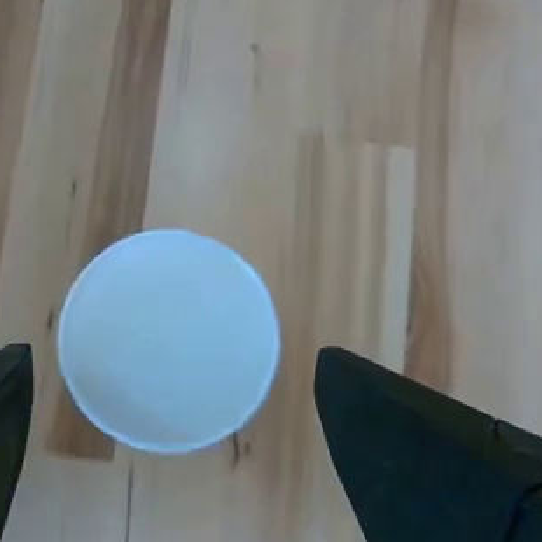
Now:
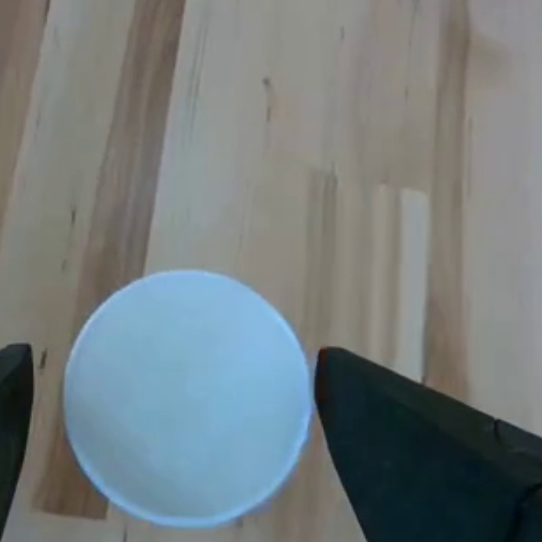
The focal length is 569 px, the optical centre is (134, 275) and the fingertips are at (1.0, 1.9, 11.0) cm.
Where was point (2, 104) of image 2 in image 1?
[5, 80]
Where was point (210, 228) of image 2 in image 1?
[202, 190]
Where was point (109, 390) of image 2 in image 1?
[99, 340]
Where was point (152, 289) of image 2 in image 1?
[139, 248]
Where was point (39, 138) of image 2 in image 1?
[40, 112]
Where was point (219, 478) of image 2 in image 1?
[198, 415]
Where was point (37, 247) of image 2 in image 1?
[41, 217]
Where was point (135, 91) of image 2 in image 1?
[129, 61]
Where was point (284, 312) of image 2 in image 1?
[260, 268]
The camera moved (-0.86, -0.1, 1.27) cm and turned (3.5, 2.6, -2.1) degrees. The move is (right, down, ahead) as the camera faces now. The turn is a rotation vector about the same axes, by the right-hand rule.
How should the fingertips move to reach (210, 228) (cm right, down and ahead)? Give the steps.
Same point in image 1: (202, 190)
Lens distortion: small
Corrected for the turn = (202, 190) rotated by (-3.5, -2.6, 2.1) degrees = (178, 228)
Disparity in x = 178 − 210 = -32 px
Pixels from centre = 178 − 134 = 44 px
Depth = (focal length × move right − pixels from centre × move ahead) / disparity = (569 × (-0.86) − 44 × 1.27) / (-32) = (-489.34 − 55.88) / (-32) = -545.22 / (-32) = 17.0 cm
Right of the camera = (x − centre x) × depth / focal length = (210 − 134) × 17.0 / 569 = 2.3 cm
Down from the camera = (y − centre y) × depth / focal length = (228 − 275) × 17.0 / 569 = -1.4 cm
From the fingertips = (right, down, depth) − fingertips = (2.3, -1.4, 17.0) − (1.0, 1.9, 11.0) = (1.3, -3.3, 6.0) cm
Would the fingertips close on that exact spot? no
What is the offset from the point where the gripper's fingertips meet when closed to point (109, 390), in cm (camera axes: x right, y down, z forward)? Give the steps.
Same point in image 1: (99, 340)
Lens distortion: small
Corrected for the turn = (99, 340) rotated by (-3.5, -2.6, 2.1) degrees = (70, 374)
Disparity in x = 70 − 109 = -39 px
Pixels from centre = 70 − 134 = -64 px
Depth = (focal length × move right − pixels from centre × move ahead) / disparity = (569 × (-0.86) − (-64) × 1.27) / (-39) = (-489.34 − (-81.28)) / (-39) = -408.06 / (-39) = 10.5 cm
Right of the camera = (x − centre x) × depth / focal length = (109 − 134) × 10.5 / 569 = -0.5 cm
Down from the camera = (y − centre y) × depth / focal length = (390 − 275) × 10.5 / 569 = 2.1 cm
From the fingertips = (right, down, depth) − fingertips = (-0.5, 2.1, 10.5) − (1.0, 1.9, 11.0) = (-1.5, 0.2, -0.5) cm
Would the fingertips close on that exact spot? yes
